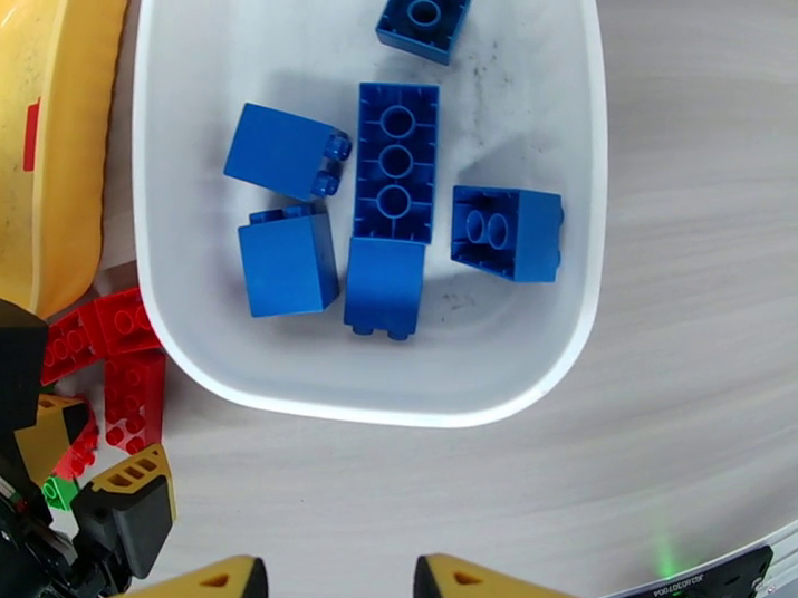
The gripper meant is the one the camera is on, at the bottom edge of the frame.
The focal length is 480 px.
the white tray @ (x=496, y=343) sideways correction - 2.2 inches right
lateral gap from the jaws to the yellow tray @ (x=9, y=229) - 9.1 inches left
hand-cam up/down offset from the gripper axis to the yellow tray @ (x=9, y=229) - 1.6 inches up
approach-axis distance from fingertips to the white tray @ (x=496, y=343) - 4.2 inches
